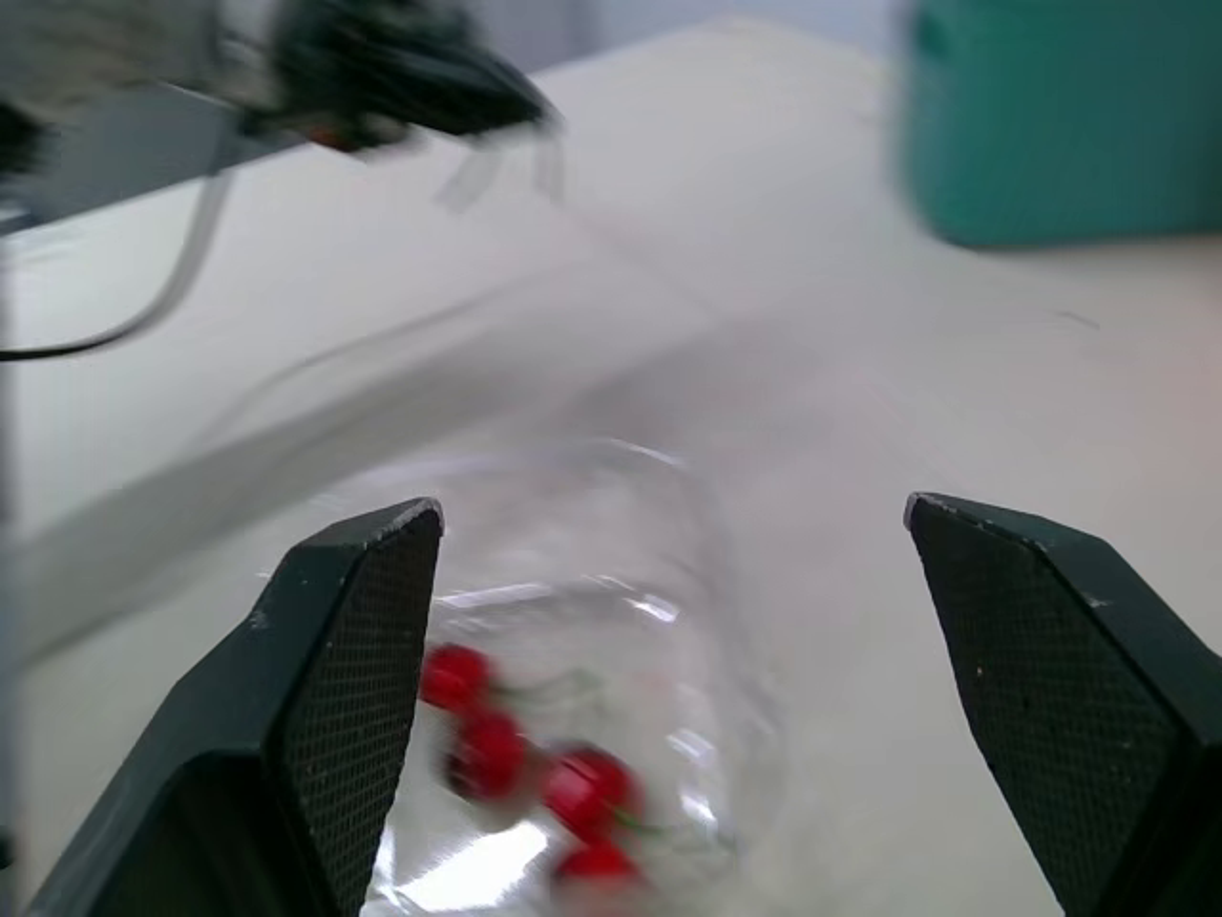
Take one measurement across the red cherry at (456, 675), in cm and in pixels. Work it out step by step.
Actual span ≈ 2.2 cm
Edges: (446, 710), (464, 648)
Span in pixels = √((464 − 446)² + (710 − 648)²) = 65 px
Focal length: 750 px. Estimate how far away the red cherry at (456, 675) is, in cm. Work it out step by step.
Depth = focal length × actual span / span in pixels = 750 × 2.2 / 65 = 25.4 cm
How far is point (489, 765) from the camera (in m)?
0.242
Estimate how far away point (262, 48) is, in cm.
28.7
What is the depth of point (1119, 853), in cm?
6.2
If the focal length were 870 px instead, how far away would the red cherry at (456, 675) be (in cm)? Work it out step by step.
Depth = focal length × actual span / span in pixels = 870 × 2.2 / 65 = 29.4 cm
